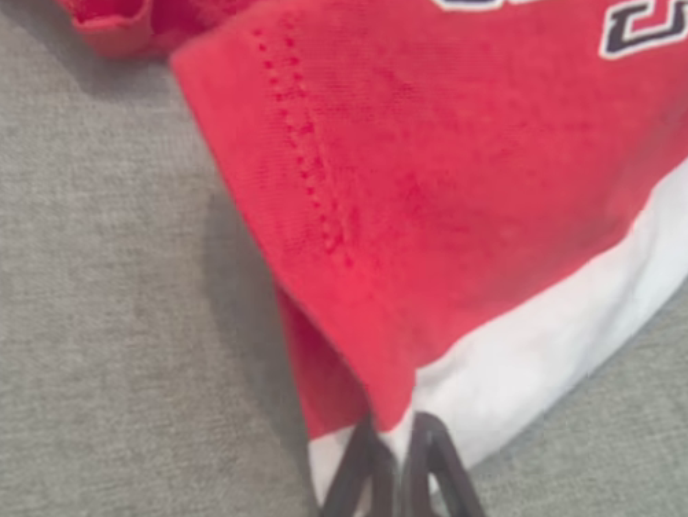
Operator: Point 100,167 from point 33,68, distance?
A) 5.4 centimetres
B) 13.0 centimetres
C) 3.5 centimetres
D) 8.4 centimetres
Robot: C
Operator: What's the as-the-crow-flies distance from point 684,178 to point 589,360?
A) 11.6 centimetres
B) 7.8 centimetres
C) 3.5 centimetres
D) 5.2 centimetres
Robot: D
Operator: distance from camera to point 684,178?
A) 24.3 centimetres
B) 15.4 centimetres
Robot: B
